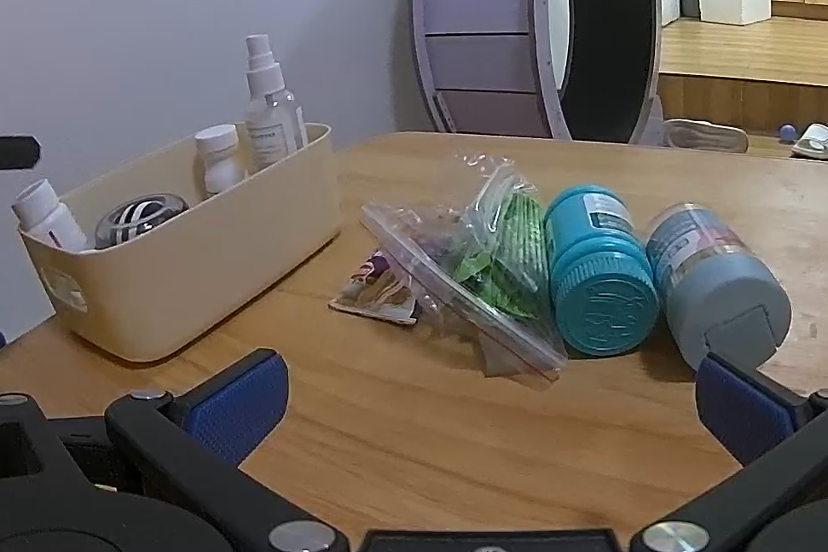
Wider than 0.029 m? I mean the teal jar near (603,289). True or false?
True.

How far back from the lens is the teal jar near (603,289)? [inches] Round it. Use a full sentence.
The distance between the lens and the teal jar near (603,289) is 10 in.

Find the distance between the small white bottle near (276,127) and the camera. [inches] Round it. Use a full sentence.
The range from the camera to the small white bottle near (276,127) is 15 in.

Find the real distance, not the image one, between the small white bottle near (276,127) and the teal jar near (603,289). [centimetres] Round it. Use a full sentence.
A straight line from the small white bottle near (276,127) to the teal jar near (603,289) would be 23 cm long.

